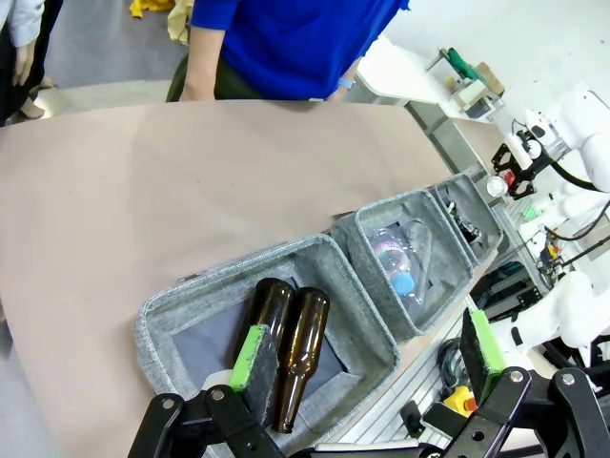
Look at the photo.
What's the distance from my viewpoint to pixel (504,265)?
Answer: 230.5 cm.
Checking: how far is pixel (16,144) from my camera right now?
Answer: 35.3 cm.
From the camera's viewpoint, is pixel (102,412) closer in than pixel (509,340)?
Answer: Yes.
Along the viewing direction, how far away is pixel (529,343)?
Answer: 78.7 cm.
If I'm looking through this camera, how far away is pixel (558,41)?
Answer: 235.4 cm.
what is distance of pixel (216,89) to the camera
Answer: 73.8 cm.
